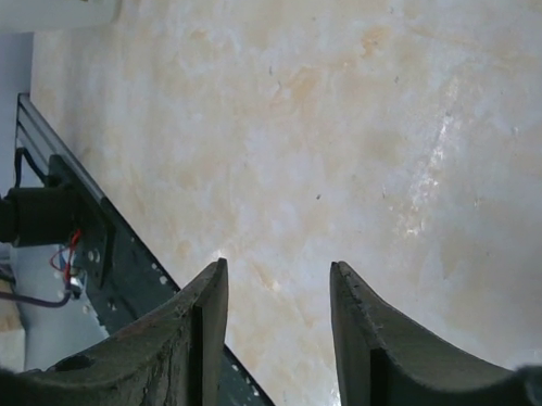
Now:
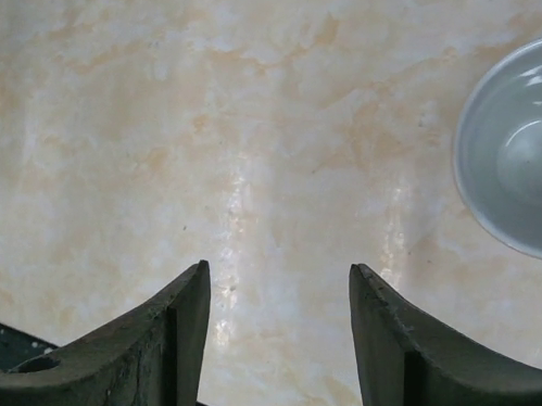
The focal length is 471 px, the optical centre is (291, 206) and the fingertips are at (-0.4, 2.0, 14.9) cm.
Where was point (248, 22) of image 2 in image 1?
out of view
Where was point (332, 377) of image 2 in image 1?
out of view
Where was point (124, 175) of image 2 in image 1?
[262, 99]
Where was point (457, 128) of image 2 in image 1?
out of view
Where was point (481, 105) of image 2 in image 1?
out of view
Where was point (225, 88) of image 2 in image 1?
out of view
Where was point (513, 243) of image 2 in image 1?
out of view
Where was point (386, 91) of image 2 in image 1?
out of view
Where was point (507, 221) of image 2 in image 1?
out of view
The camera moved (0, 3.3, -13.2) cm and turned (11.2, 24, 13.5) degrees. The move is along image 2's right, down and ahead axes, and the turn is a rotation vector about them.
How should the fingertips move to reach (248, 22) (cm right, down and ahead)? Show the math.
In image 1: out of view, so can't triangulate
Depth ≈ 32.8 cm
Right of the camera = (x − centre x) × depth ÷ focal length = (248 − 291) × 32.8 ÷ 471 = -3.0 cm
Down from the camera = (y − centre y) × depth ÷ focal length = (22 − 206) × 32.8 ÷ 471 = -12.8 cm
From the fingertips = (right, down, depth) − fingertips = (-3.0, -12.8, 32.8) − (-0.4, 2.0, 14.9) = (-2.6, -14.8, 17.9) cm
Between the fingers? no
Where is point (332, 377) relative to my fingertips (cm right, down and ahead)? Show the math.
In image 1: out of view, so can't triangulate
Depth ≈ 31.2 cm
Right of the camera = (x − centre x) × depth ÷ focal length = (332 − 291) × 31.2 ÷ 471 = 2.7 cm
Down from the camera = (y − centre y) × depth ÷ focal length = (377 − 206) × 31.2 ÷ 471 = 11.3 cm
From the fingertips = (right, down, depth) − fingertips = (2.7, 11.3, 31.2) − (-0.4, 2.0, 14.9) = (3.1, 9.3, 16.3) cm
Between the fingers? no
